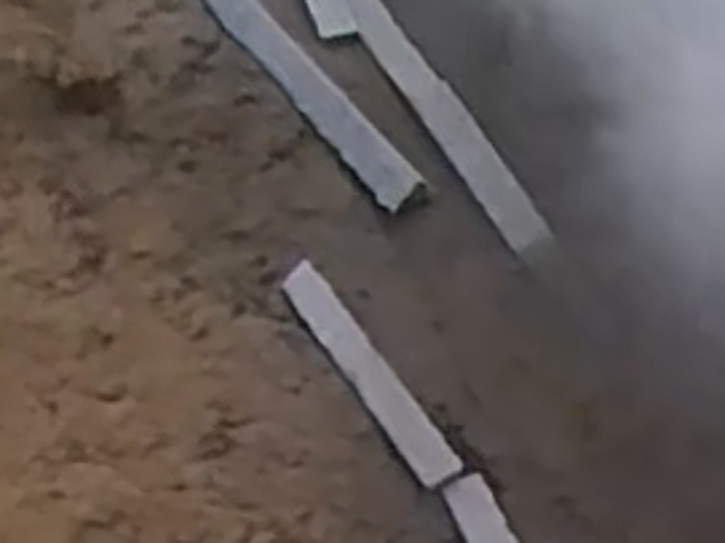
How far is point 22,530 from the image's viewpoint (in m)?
0.623

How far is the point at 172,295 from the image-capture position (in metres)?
0.685

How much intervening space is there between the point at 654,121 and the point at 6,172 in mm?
424

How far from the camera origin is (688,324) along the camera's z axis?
392 mm

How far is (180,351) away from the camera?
66.7 centimetres

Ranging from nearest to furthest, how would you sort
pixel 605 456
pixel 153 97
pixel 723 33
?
pixel 723 33, pixel 605 456, pixel 153 97

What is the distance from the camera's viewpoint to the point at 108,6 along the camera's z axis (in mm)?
774

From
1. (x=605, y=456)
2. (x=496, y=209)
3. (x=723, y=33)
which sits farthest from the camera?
(x=496, y=209)

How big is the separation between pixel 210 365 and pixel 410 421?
0.304ft

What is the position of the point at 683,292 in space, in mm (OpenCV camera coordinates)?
(82, 5, 387)

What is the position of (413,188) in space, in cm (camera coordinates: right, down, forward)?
(2.3, -3.7, 67.8)

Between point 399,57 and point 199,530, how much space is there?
24.4 centimetres

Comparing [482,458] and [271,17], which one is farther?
[271,17]

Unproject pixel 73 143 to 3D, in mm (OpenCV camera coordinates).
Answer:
(-140, -62, 747)

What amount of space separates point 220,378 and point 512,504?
13.6cm

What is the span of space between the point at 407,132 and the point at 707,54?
0.949 ft

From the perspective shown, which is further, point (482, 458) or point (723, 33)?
point (482, 458)

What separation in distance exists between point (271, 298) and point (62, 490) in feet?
0.394

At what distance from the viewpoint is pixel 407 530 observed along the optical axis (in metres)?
0.618

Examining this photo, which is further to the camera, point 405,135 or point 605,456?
point 405,135

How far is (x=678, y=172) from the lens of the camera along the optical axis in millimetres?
392

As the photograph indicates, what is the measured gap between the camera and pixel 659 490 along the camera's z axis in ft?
1.914

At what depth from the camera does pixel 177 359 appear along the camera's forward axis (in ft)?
2.184
